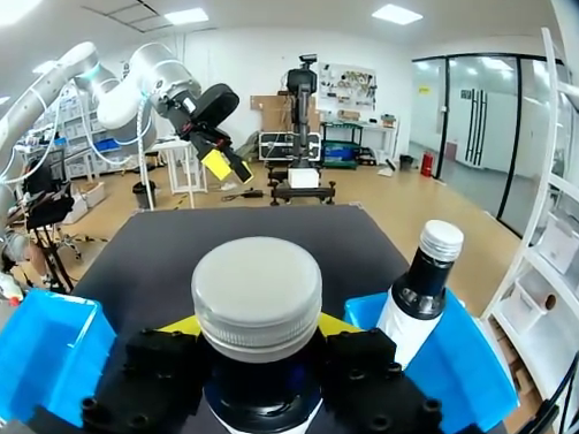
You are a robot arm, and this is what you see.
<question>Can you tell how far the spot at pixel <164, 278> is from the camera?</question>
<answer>39.6 cm.</answer>
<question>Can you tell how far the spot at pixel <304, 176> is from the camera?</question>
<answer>252.0 cm.</answer>
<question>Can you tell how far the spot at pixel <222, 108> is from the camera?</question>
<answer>36.6 cm.</answer>
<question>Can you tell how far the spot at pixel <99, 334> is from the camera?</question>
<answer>21.5 cm.</answer>
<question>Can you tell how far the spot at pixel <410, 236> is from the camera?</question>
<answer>205.7 cm.</answer>
